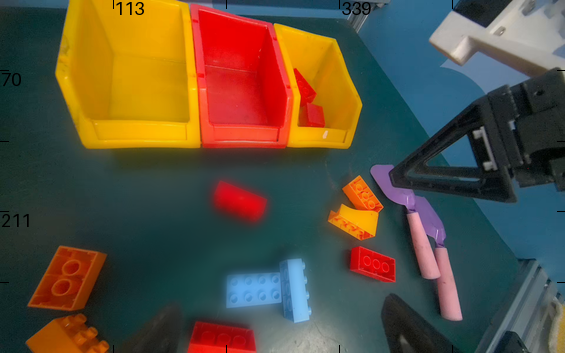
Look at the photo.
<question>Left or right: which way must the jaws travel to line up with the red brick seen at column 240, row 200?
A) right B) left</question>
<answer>B</answer>
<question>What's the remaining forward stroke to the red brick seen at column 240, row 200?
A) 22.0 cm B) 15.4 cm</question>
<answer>B</answer>
